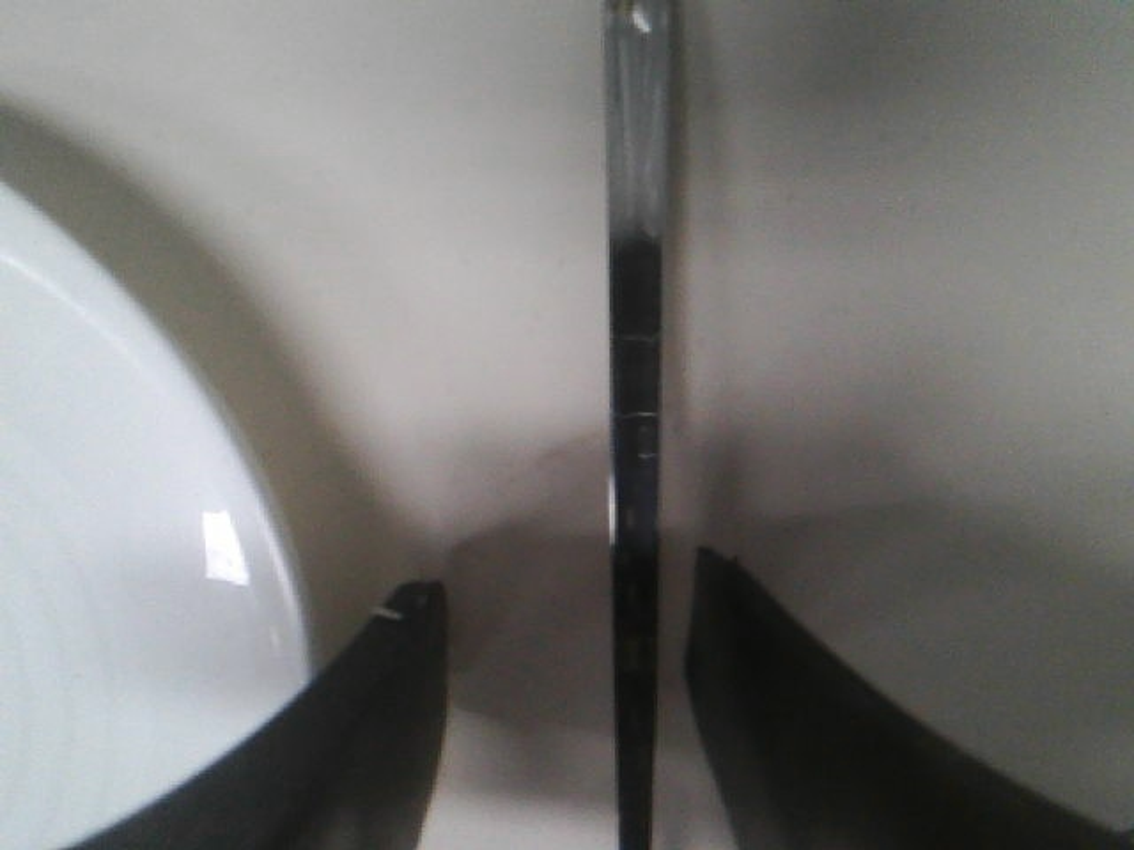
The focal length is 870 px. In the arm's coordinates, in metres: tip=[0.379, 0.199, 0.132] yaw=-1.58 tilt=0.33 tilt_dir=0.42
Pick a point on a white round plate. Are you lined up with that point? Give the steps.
White round plate: pixel (155, 633)
Spot straight below the gripper: (593, 619)
Error right in the picture: about -0.063 m
Error up in the picture: about -0.001 m
Picture right, in the arm's axes = (cos(yaw), sin(yaw)) = (cos(-1.58), sin(-1.58)) = (-0.009, -1.000)
Picture up, in the arm's axes = (-sin(yaw), cos(yaw)) = (1.000, -0.009)
Move = error right * picture right + error up * picture up = -0.063 * (-0.009, -1.000) + (-0.001) * (1.000, -0.009) = (0.000, 0.063) m
Goal = tip + move = (0.379, 0.199) + (0.000, 0.063) = (0.379, 0.262) m
Distance to move = sqrt(0.000^2 + 0.063^2) = 0.063 m
Lined up (within 0.02 m)? 0.063 >= 0.02, so no
